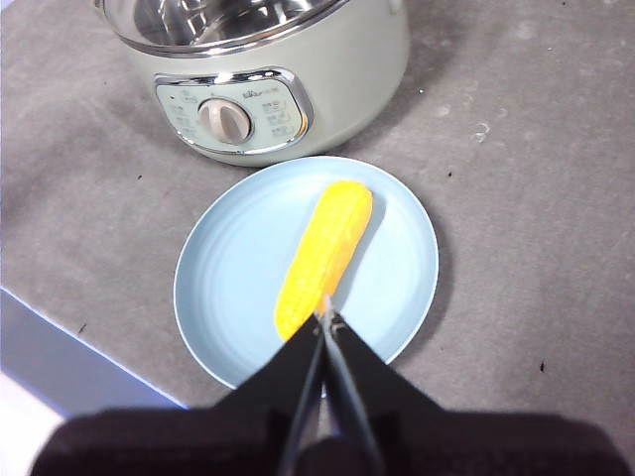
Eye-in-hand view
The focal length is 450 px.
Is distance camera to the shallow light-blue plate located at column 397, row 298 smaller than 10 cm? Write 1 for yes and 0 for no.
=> 0
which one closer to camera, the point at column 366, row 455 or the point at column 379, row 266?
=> The point at column 366, row 455.
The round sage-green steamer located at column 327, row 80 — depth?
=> 33.3 cm.
